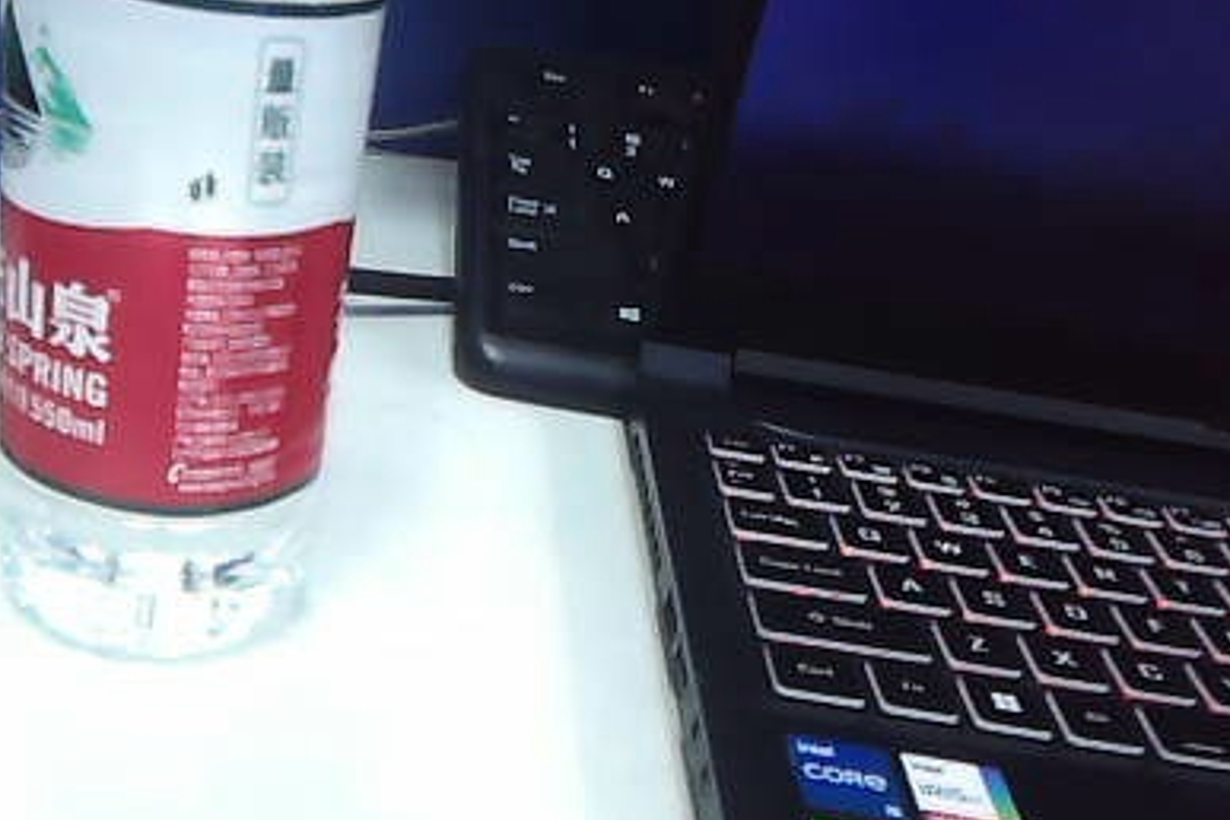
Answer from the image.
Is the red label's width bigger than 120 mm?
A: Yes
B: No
B
